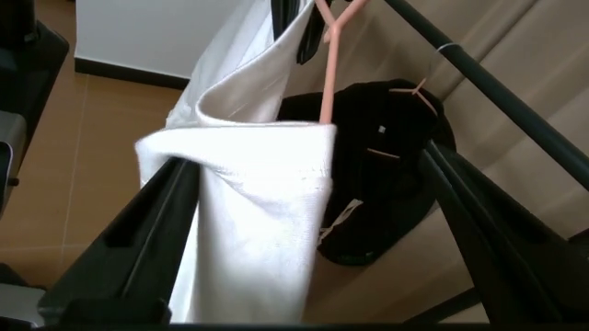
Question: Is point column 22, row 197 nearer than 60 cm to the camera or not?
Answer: no

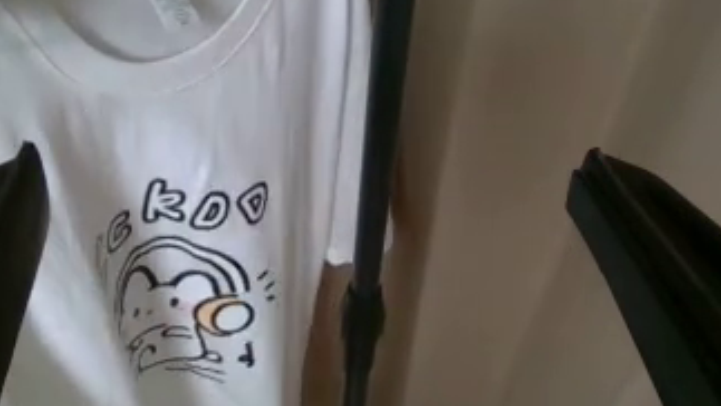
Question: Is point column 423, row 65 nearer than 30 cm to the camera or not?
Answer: no

